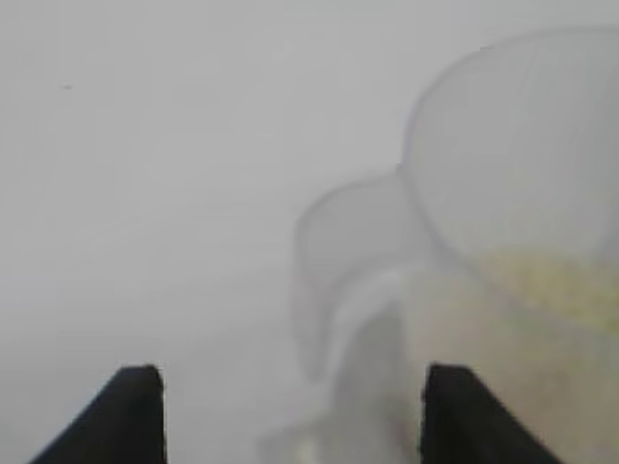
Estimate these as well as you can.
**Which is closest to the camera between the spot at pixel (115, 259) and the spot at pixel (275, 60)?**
The spot at pixel (115, 259)

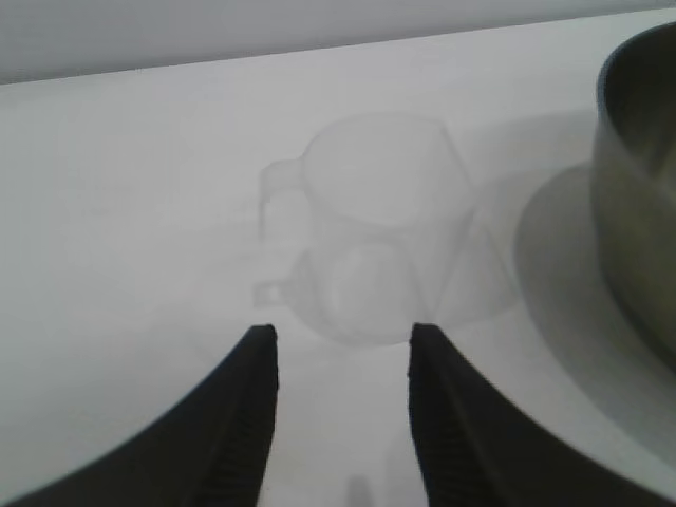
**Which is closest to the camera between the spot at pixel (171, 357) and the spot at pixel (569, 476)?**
The spot at pixel (569, 476)

